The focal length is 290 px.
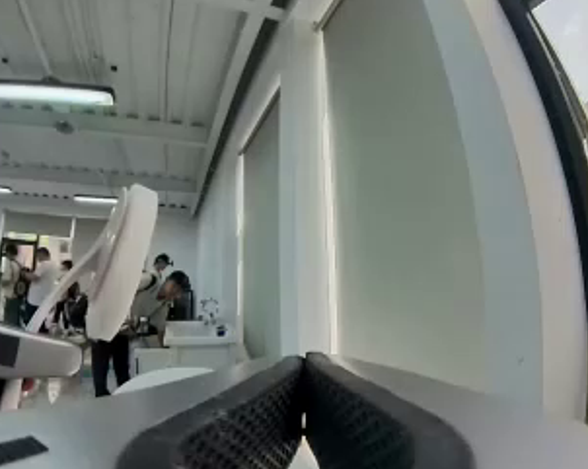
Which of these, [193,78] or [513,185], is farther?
[193,78]

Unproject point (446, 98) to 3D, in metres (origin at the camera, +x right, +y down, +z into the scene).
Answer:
(0.445, -0.390, 0.740)

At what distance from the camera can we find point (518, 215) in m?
0.394

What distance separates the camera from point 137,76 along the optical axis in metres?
2.289

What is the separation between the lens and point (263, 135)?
2429 millimetres

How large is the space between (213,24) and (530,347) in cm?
244.7

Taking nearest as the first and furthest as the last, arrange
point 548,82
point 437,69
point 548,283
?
point 548,283 → point 548,82 → point 437,69

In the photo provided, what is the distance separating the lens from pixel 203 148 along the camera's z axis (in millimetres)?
3566

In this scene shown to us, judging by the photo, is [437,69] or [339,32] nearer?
[437,69]

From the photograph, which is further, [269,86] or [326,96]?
[269,86]

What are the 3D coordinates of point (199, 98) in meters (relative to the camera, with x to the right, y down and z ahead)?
(-0.950, -1.341, 2.676)

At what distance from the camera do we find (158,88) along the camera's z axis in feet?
8.152

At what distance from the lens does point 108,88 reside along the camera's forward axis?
2.005 meters

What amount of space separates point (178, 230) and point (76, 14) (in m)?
3.174

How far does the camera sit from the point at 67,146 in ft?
11.009

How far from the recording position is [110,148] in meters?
3.518

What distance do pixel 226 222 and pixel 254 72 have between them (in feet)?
5.433

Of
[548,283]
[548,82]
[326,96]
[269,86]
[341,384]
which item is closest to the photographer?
[341,384]

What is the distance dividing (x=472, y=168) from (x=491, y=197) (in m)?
0.068

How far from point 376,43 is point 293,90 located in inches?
20.07

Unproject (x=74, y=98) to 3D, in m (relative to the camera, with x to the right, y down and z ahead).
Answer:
(-1.842, -1.094, 1.984)

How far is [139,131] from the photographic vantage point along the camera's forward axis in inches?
116.71

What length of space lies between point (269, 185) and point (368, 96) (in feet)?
4.127
